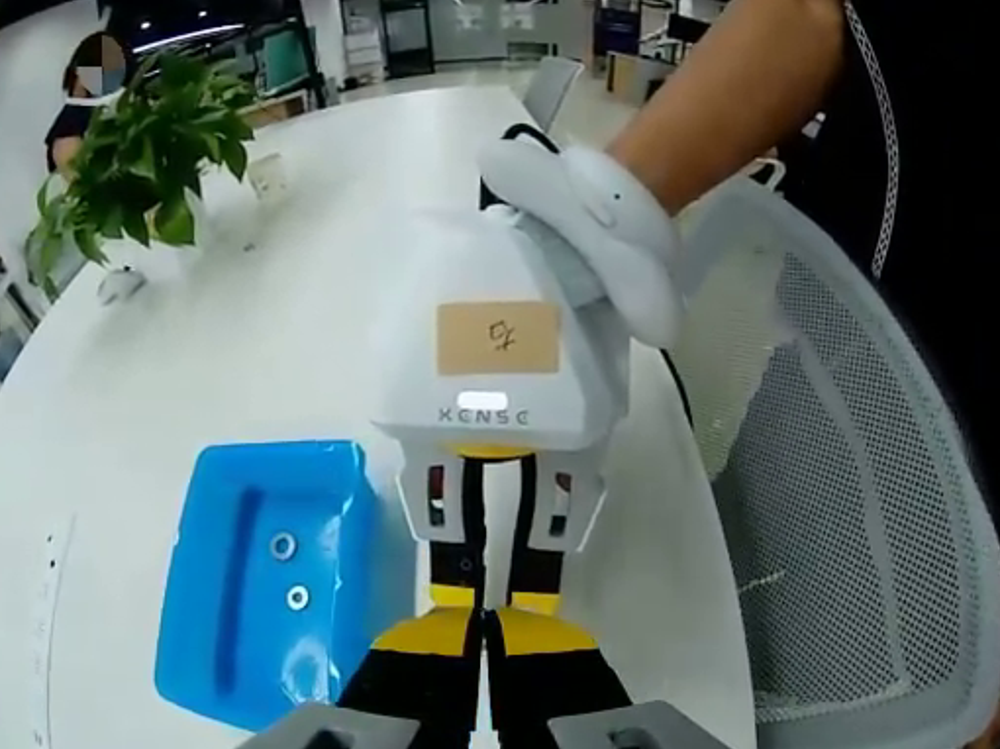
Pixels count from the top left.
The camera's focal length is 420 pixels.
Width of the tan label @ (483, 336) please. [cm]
About 1.5 centimeters.
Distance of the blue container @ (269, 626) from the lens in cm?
About 21.3 centimeters.
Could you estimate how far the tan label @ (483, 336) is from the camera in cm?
About 8.6 centimeters.
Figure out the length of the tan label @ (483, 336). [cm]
About 2.5 centimeters.
